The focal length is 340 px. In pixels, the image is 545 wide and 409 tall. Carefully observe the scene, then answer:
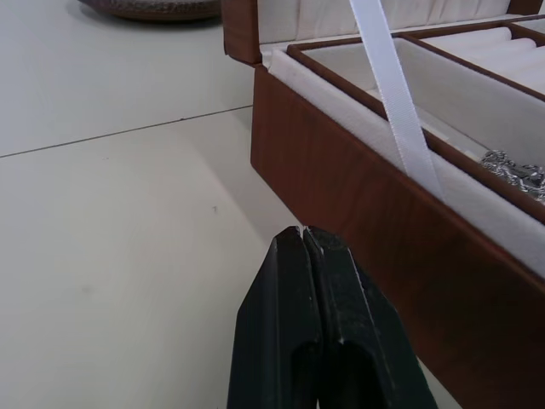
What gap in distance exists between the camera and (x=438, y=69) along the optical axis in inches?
5.91

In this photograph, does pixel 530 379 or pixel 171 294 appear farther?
pixel 171 294

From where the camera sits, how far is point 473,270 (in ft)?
0.271

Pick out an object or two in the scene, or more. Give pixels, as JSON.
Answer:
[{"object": "white ribbon stay", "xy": [393, 94]}]

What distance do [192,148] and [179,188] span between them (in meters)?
0.034

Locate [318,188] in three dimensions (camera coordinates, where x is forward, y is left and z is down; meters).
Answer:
(0.131, -0.018, -0.006)

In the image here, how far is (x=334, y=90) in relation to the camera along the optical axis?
11.6cm

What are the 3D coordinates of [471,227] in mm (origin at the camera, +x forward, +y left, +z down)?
(81, -48, 6)

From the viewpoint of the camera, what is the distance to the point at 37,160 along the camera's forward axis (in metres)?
0.173

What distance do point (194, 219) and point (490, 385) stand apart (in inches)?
4.73

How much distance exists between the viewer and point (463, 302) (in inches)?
3.44

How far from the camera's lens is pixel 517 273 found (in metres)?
0.074

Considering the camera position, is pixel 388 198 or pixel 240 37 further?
pixel 240 37

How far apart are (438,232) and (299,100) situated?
0.069 metres

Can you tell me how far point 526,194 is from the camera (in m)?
0.077

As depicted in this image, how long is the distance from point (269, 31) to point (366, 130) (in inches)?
3.18

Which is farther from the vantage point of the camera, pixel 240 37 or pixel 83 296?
pixel 240 37

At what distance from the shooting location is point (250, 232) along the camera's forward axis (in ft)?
0.487
